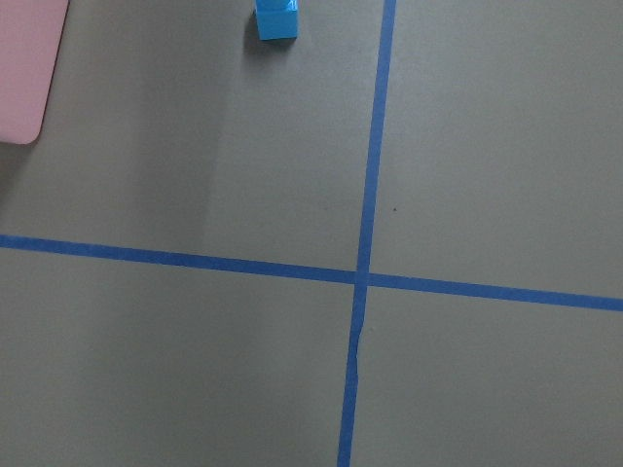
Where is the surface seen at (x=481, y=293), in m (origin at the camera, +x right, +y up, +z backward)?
(0.132, -0.048, -0.353)

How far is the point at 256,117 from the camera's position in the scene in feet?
1.178

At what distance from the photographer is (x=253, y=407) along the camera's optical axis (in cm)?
33.7

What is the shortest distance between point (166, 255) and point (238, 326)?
77 millimetres

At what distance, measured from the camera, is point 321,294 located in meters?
0.348

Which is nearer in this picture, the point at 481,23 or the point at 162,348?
the point at 162,348

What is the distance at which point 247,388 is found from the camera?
338 millimetres

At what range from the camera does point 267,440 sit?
0.335 metres

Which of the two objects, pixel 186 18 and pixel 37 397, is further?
pixel 186 18

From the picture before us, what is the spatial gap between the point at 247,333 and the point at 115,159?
17.0cm

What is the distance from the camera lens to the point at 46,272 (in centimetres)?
34.0

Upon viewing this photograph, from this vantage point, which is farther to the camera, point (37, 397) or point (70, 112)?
point (70, 112)

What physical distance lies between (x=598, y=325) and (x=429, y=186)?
17.2cm

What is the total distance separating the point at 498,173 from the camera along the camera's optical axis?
0.363m

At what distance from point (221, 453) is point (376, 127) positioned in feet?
0.907

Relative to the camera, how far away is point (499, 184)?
0.362m

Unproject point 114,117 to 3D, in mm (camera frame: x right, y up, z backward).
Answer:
(-156, 90, -354)

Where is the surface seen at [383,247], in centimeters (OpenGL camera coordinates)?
(5.5, -1.2, -35.3)

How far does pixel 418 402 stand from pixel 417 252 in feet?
0.375

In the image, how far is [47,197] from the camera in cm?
34.6

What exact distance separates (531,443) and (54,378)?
14.30 inches
